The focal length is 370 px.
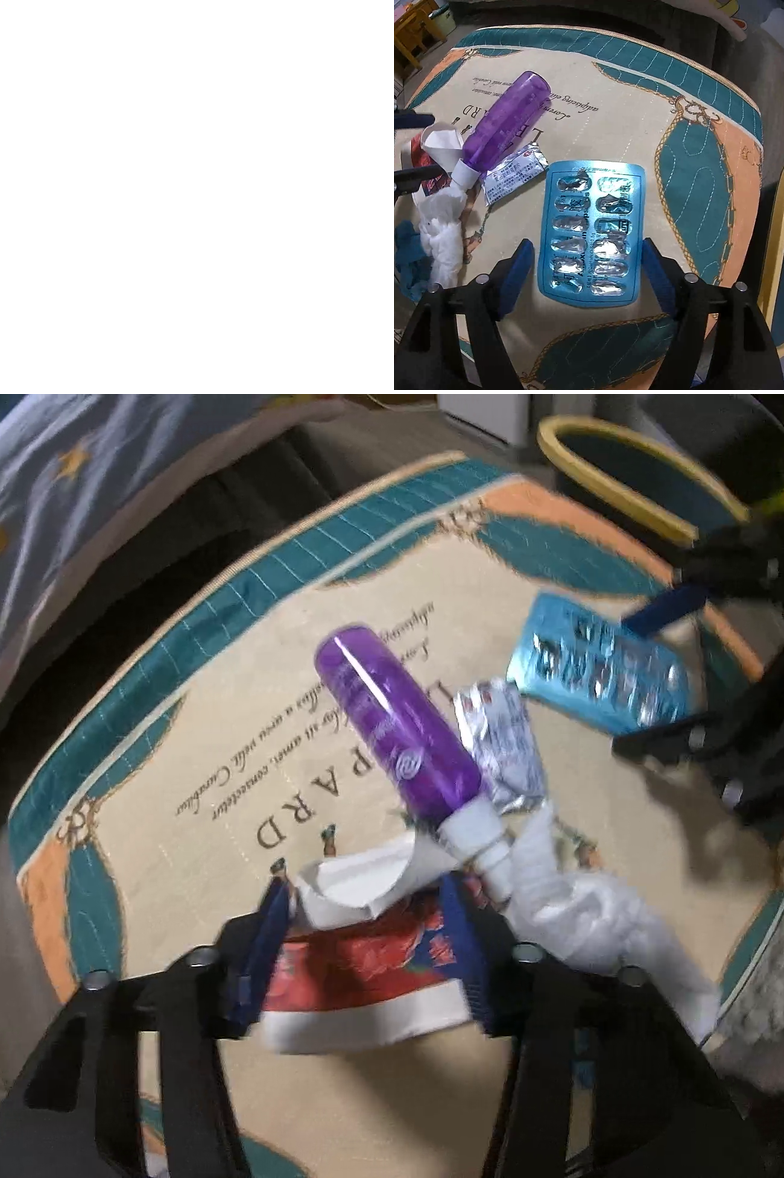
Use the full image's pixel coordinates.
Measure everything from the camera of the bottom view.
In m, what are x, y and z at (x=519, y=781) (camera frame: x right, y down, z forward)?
(0.052, -0.002, 0.147)

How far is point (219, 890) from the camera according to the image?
15.5 centimetres

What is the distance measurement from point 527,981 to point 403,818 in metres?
0.095

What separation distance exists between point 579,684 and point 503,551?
0.345ft

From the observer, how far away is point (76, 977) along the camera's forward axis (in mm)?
145

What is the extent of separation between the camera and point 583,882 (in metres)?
0.115

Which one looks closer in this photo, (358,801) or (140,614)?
(358,801)

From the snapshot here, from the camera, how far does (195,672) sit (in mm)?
190

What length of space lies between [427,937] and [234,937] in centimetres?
6.8

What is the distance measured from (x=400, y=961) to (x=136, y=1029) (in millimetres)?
90

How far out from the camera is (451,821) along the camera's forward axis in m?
0.134

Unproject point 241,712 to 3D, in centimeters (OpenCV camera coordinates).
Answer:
(-7.7, -3.8, 17.9)

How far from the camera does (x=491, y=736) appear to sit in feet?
0.501

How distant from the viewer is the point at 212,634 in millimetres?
195

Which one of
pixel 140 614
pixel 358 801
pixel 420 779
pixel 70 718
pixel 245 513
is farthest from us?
pixel 140 614

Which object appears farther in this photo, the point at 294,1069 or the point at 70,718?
the point at 70,718

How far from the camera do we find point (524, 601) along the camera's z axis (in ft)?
0.585
